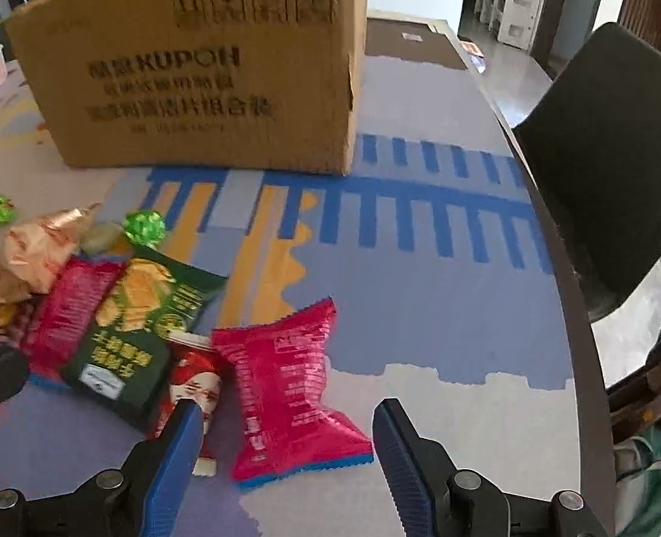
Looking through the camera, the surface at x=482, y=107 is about 33.3 centimeters away.
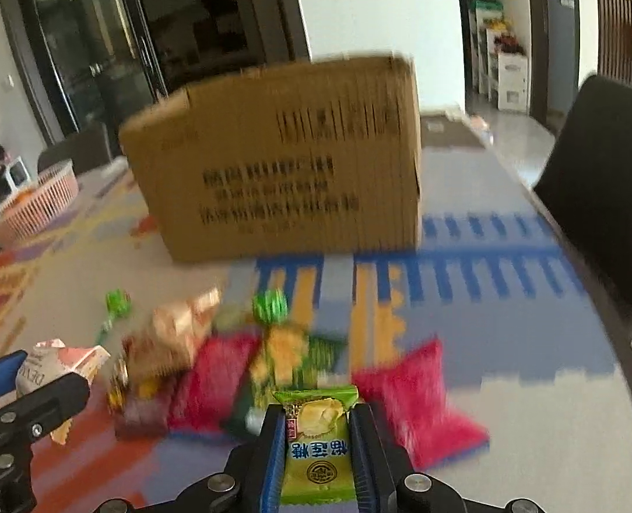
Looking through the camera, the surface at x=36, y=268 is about 44.6 centimeters away.
